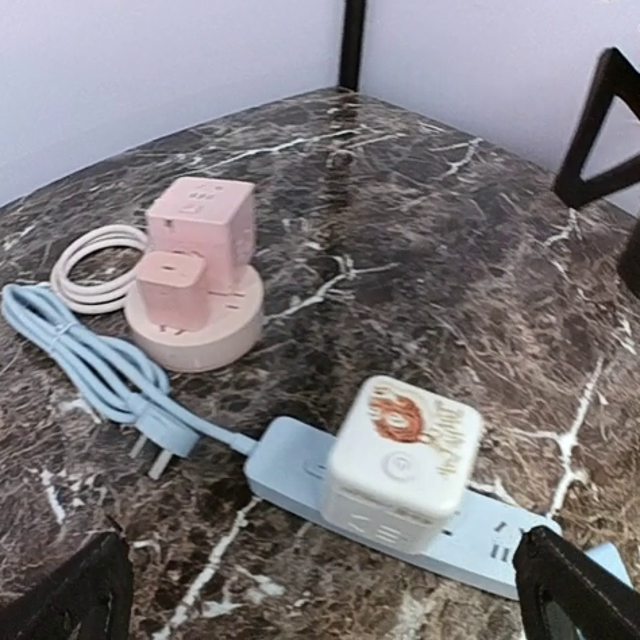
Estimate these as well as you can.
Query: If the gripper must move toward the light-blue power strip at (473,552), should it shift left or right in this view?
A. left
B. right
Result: B
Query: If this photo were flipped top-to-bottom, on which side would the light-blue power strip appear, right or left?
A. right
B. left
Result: A
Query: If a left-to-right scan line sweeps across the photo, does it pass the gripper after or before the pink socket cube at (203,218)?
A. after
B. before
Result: A
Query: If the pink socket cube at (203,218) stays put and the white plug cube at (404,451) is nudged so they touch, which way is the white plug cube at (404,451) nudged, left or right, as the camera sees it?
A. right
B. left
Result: B
